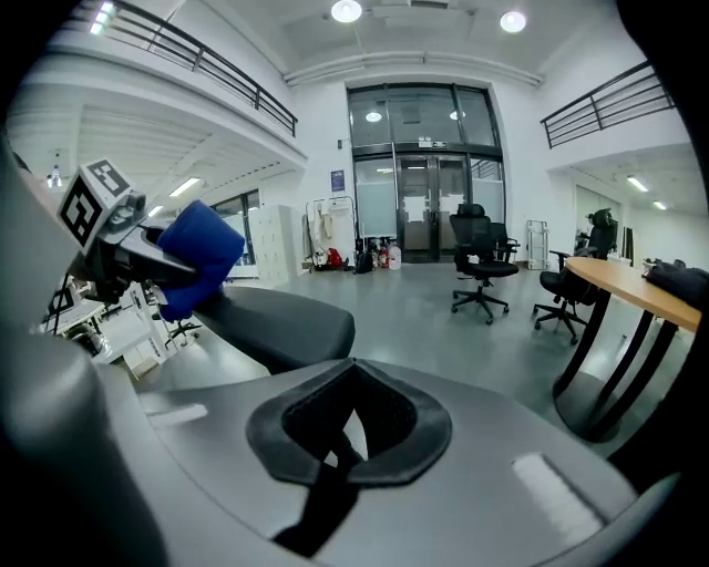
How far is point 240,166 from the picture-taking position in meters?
2.84

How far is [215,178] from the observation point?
2.98 meters

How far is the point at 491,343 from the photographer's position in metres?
1.01

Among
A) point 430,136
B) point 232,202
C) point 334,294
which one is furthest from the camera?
point 232,202

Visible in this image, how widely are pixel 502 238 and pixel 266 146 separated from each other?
15.180 ft

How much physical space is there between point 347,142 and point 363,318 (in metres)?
3.42

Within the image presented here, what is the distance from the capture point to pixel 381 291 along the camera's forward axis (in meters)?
2.24

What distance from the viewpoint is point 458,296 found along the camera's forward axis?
5.886 feet

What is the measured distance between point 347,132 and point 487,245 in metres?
3.35

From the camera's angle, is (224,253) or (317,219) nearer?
(224,253)

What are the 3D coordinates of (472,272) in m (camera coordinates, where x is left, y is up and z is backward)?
(-1.095, 0.033, -1.383)

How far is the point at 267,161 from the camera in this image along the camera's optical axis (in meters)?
2.92

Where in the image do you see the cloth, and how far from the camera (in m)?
[199,257], 0.142 m

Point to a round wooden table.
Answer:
(632, 282)

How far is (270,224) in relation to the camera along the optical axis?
10.804 feet

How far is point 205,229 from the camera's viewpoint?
13.9cm

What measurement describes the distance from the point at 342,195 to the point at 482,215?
253.0 cm

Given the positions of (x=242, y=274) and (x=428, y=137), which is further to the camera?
(x=242, y=274)

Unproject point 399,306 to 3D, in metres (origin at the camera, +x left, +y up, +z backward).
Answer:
(-0.487, -0.328, -1.804)

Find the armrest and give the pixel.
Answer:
[266,317]
